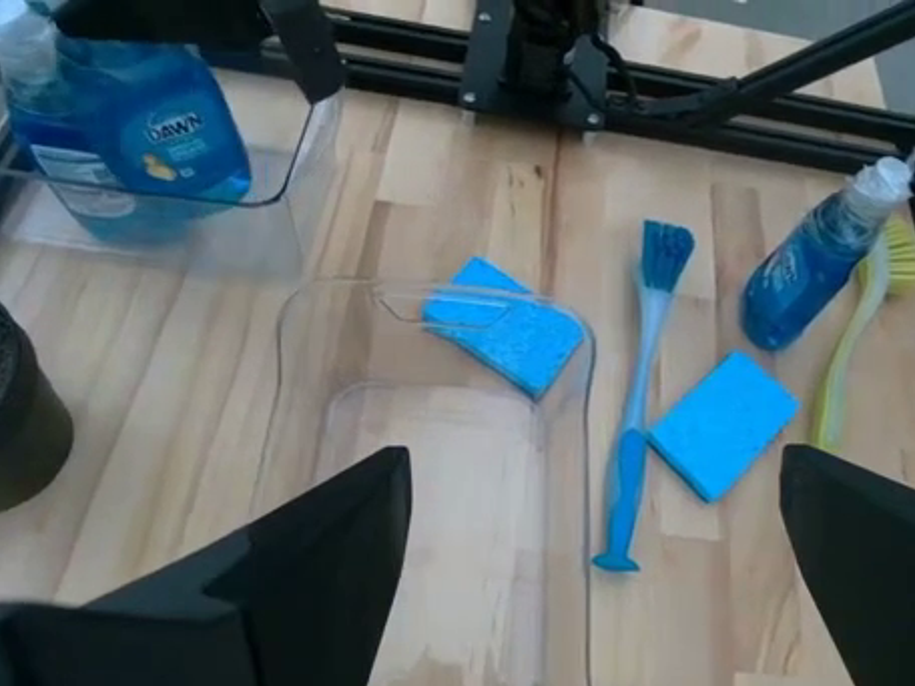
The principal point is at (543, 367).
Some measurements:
Find x, y, z, in cm, such that the bottle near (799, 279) is at the fingertip point plus (x, y, z) along the camera axes x right, y down, z forward. [16.4, -7.9, 33.1]
What is the camera-relative position of the blue sponge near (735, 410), in cm, with the axes x right, y down, z forward? [13.6, 3.0, 45.8]
